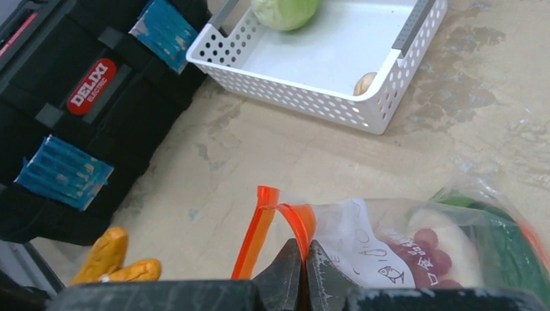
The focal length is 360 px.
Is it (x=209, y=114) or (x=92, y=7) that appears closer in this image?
(x=92, y=7)

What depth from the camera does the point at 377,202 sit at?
1.152 feet

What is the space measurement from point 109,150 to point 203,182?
128mm

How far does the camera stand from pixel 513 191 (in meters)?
0.302

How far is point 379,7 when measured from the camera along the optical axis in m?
0.484

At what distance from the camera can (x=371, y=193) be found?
0.370m

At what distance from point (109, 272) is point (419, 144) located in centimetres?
30.0

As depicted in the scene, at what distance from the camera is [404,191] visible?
1.158ft

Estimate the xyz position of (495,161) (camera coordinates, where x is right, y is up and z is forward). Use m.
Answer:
(0.209, -0.005, 0.321)

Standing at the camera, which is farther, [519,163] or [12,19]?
[12,19]

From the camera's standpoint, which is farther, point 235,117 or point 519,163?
point 235,117

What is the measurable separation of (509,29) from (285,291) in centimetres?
42.7

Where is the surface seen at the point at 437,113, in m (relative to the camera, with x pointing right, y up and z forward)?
(0.176, 0.046, 0.374)

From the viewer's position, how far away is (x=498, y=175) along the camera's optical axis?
1.031ft

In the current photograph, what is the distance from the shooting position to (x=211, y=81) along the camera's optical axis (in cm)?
59.2

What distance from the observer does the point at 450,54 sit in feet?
1.308

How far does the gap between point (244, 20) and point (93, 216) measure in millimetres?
352
